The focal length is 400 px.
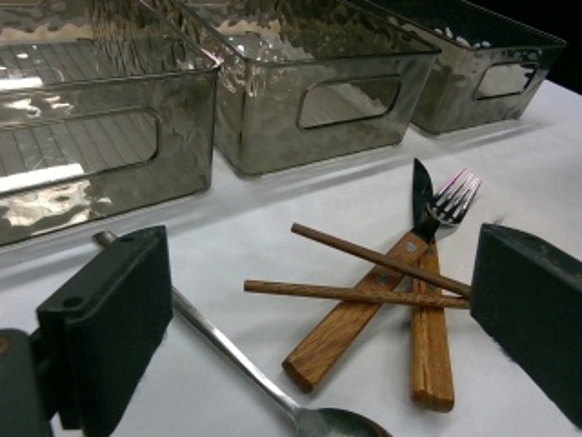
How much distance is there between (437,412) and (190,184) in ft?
0.550

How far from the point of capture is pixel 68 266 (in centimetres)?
18.3

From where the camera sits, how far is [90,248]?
193 mm

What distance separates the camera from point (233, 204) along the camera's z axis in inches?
9.27

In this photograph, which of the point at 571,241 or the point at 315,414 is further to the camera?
the point at 571,241

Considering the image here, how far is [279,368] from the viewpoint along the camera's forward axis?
16.3 cm

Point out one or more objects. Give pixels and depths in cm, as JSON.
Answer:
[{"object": "knife", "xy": [351, 315], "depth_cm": 17.2}]

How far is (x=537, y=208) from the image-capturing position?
0.940 feet

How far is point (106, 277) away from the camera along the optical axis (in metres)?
0.067

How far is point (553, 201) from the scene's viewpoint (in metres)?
0.299

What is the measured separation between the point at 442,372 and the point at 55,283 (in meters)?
0.170

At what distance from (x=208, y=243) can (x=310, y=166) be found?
0.102 m

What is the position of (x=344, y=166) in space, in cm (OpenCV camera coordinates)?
(3.9, -3.7, 28.6)

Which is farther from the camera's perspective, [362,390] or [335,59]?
[335,59]

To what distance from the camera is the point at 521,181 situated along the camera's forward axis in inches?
12.32

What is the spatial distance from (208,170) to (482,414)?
0.181 metres

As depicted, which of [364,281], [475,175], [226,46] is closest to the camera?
[364,281]

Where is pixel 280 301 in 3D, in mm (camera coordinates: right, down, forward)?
(-5, 39, 188)
